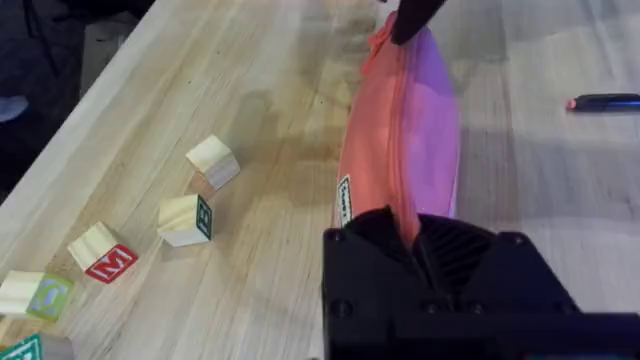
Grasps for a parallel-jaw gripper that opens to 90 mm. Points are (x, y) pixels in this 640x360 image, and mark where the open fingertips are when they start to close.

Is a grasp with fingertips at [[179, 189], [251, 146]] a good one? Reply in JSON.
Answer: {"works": true}

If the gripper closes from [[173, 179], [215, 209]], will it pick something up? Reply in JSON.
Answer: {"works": false, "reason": "slips"}

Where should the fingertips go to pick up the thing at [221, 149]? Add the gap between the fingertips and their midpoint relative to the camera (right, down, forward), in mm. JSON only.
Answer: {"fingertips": [[192, 189], [240, 151]], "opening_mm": 54, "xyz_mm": [-88, -13, 323]}

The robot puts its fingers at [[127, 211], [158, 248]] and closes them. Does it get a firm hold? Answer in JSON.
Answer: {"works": false, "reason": "misses"}

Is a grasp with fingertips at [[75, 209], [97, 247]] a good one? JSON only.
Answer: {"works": false, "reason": "finger_hits_object"}

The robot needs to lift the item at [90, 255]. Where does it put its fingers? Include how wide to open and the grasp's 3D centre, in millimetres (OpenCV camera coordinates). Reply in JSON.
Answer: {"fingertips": [[81, 282], [144, 237]], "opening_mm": 55, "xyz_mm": [-161, 59, 288]}

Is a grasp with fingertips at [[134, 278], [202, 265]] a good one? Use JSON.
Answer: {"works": false, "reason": "misses"}

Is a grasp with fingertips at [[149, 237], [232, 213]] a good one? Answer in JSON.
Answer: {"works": true}

